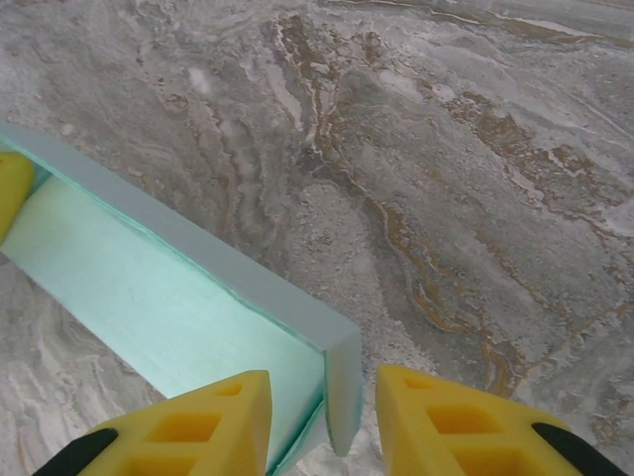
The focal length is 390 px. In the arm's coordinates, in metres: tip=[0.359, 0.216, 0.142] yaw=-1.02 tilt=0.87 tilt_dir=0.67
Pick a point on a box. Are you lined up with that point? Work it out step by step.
Box: pixel (178, 289)
Where the gripper would land if it went straight down: (332, 389)
Offset right in the picture ≈ -0.053 m
Offset up in the picture ≈ 0.032 m
Picture right, in the arm's axes = (cos(yaw), sin(yaw)) = (cos(-1.02), sin(-1.02)) = (0.523, -0.852)
Picture up, in the arm's axes = (-sin(yaw), cos(yaw)) = (0.852, 0.523)
Move = offset right × picture right + offset up × picture up = -0.053 × (0.523, -0.852) + 0.032 × (0.852, 0.523) = (0.000, 0.062) m
New position = tip + move = (0.359, 0.216) + (0.000, 0.062) = (0.359, 0.278) m
Distance to move = √(0.000² + 0.062²) = 0.062 m
Lined up (within 0.02 m)? 0.062 ≥ 0.02, so no
